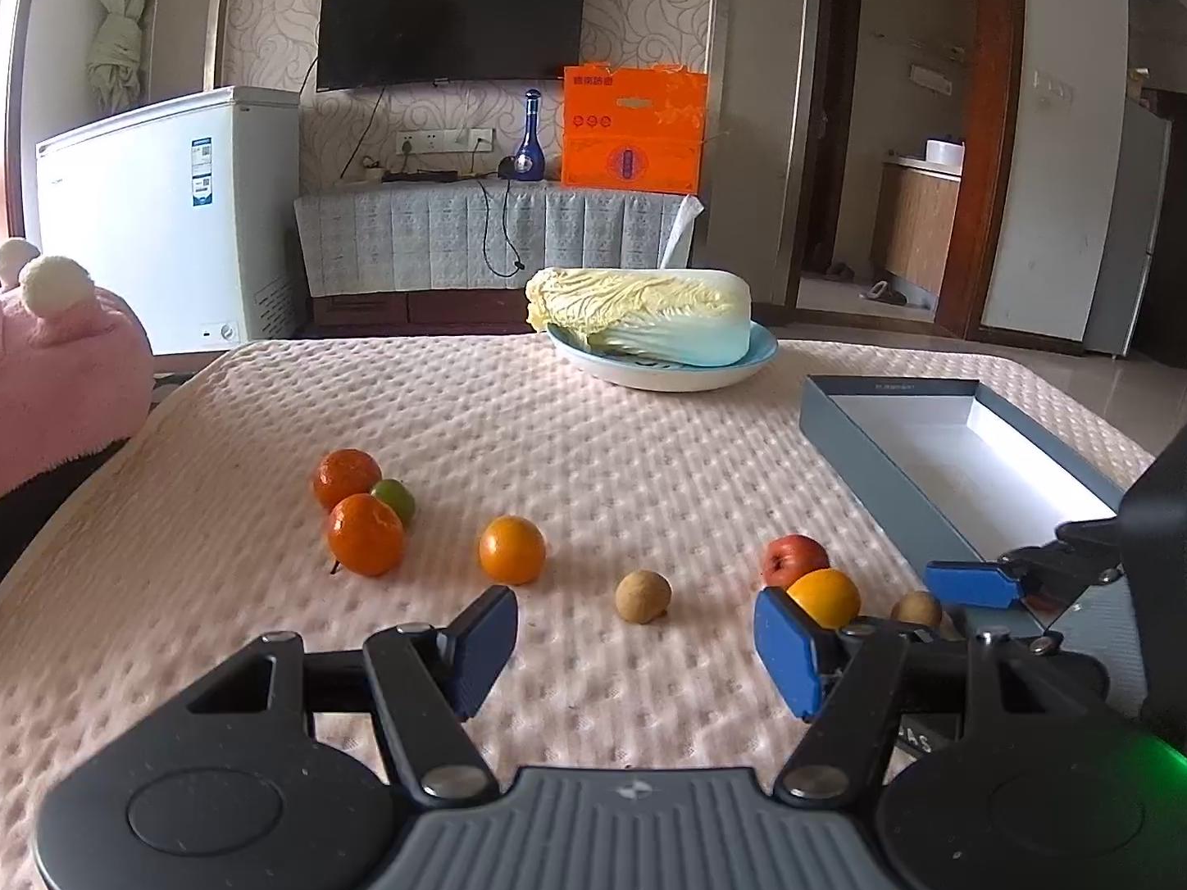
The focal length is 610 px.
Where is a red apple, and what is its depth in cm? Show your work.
Location: (791, 558)
Opposite edges: (762, 572), (820, 545)
Span in the image = √((820 − 762)² + (572 − 545)²) = 64 px
Real span ≈ 3.1 cm
Distance = focal length × real span / span in the image = 610 × 3.1 / 64 = 29.5 cm
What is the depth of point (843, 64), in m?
2.90
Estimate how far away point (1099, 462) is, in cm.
44.8
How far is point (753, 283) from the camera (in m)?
2.28
